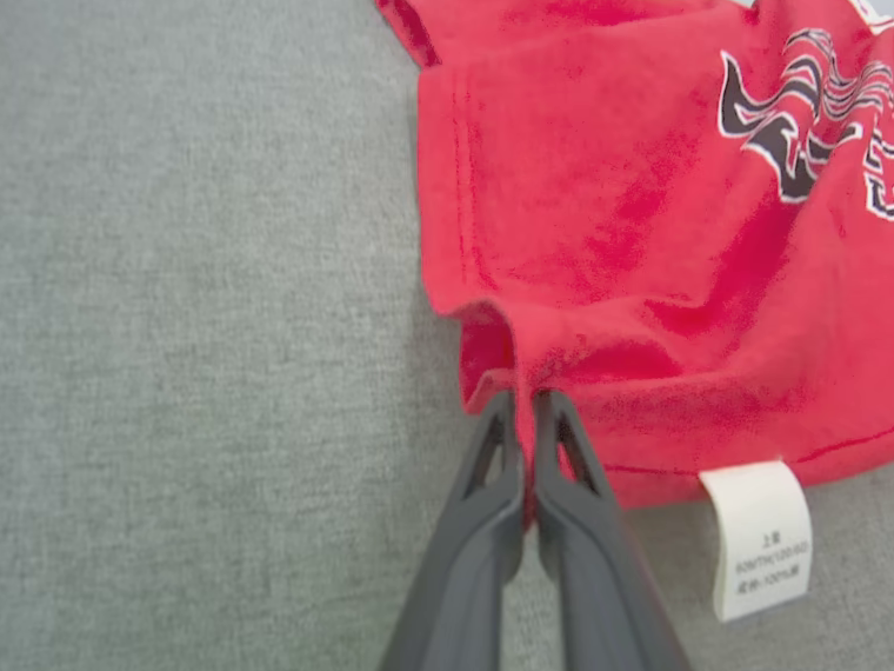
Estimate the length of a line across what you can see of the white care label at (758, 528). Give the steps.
Physical size ~ 2.8 cm
Endpoints: (752, 464), (767, 608)
Apparent size = sqrt((767 - 752)**2 + (608 - 464)**2) = 145 px
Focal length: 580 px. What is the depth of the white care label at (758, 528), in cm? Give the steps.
Distance from the camera = focal length * physical size / apparent size = 580 * 2.8 / 145 = 11.2 cm
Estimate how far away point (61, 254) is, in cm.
13.5
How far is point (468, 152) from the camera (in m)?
0.177
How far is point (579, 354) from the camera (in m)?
0.129
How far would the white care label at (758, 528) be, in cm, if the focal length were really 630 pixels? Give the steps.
Distance from the camera = focal length * physical size / apparent size = 630 * 2.8 / 145 = 12.2 cm
